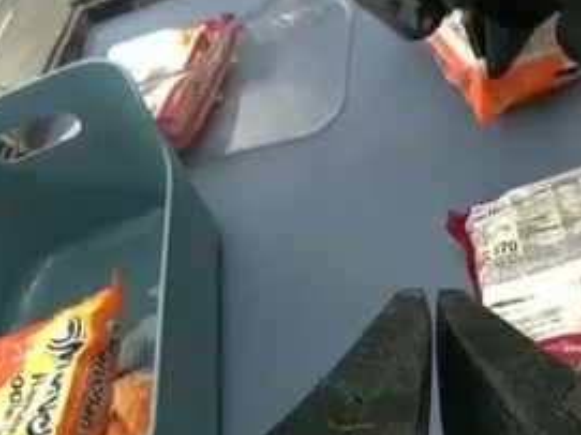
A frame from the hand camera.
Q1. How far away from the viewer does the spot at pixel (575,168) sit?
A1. Roughly 34.8 centimetres from the viewpoint.

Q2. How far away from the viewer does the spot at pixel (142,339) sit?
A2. Roughly 39.0 centimetres from the viewpoint.

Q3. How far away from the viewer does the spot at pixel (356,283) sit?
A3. Roughly 37.0 centimetres from the viewpoint.

